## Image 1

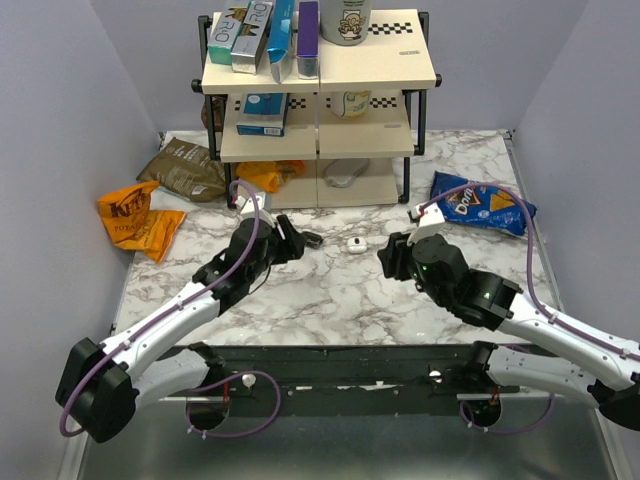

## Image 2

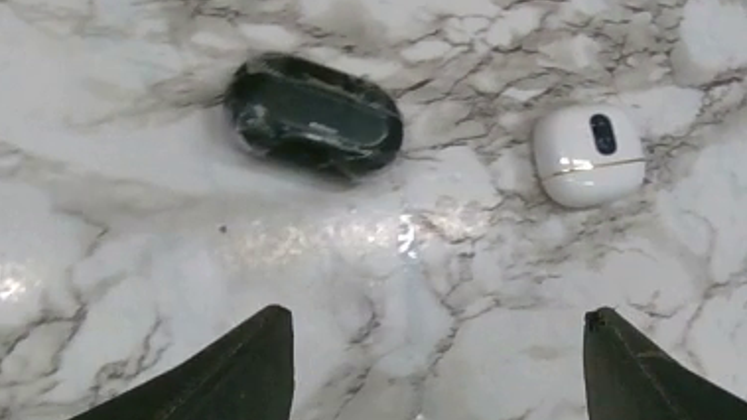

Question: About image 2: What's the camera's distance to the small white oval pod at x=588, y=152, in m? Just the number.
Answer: 0.339

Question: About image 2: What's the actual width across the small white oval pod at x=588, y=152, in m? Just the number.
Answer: 0.050

